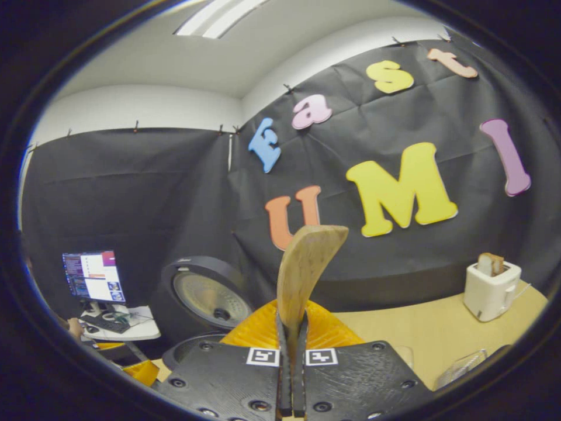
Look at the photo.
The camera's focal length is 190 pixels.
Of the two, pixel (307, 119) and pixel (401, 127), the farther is pixel (307, 119).
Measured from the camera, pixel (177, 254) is 98 centimeters away.
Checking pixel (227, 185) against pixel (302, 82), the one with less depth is pixel (302, 82).
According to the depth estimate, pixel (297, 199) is 89 centimeters from the camera.
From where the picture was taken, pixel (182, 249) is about 100 centimeters away.
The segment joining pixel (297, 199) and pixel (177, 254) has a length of 77 centimeters.
